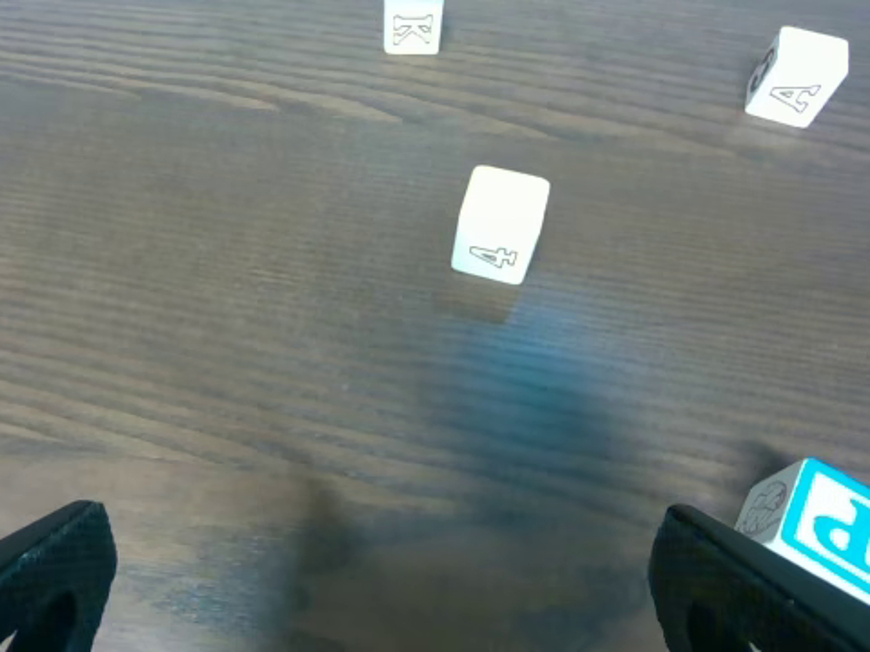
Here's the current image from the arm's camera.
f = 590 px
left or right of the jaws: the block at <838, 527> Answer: Right.
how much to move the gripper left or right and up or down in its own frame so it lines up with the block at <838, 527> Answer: Right: 12.4 centimeters / down: 4.5 centimeters.
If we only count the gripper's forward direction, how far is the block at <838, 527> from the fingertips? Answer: 4.6 centimeters.
